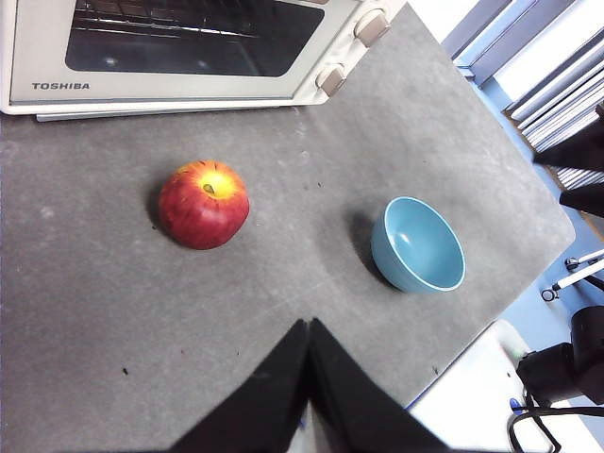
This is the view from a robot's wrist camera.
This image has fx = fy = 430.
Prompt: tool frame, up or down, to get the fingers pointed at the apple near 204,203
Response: Down.

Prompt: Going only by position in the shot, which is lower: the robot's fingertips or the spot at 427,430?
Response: The spot at 427,430.

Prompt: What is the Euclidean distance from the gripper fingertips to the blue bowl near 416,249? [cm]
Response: 44 centimeters.

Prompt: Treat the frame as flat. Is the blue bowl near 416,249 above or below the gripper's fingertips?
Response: Above.

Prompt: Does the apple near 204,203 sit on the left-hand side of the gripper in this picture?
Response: Yes.

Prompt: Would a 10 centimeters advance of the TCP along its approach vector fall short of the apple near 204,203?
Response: Yes.

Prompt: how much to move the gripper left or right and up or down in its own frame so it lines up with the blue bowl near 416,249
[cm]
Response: Right by 13 centimeters; down by 15 centimeters.

